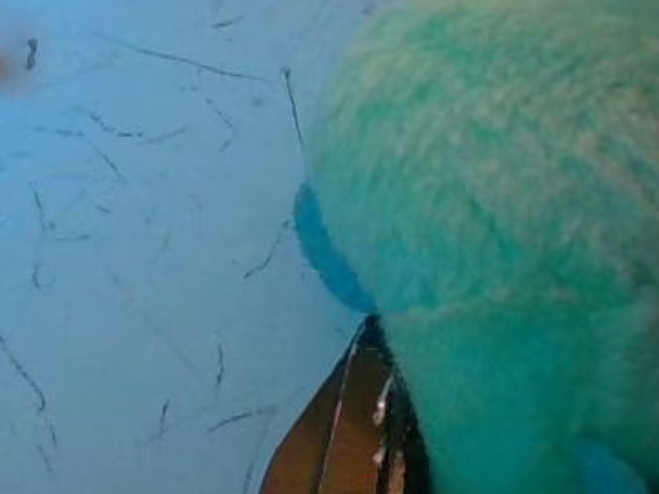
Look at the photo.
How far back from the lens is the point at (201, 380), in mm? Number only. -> 116
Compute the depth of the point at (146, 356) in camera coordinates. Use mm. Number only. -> 119
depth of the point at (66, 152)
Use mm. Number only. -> 129
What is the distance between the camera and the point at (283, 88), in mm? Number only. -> 130
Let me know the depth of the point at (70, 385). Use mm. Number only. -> 119
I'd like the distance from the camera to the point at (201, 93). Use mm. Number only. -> 131
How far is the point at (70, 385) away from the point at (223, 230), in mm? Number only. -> 32
